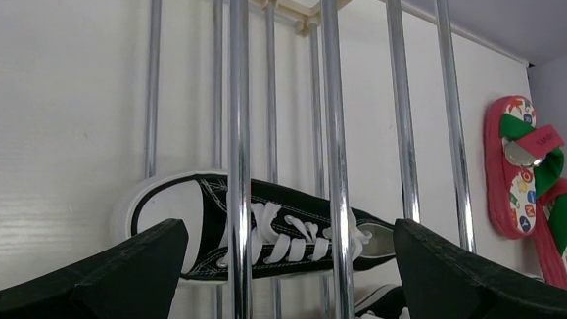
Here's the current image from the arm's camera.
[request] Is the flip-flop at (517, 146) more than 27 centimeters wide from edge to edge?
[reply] No.
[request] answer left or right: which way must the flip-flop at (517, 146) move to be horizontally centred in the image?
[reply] Left.
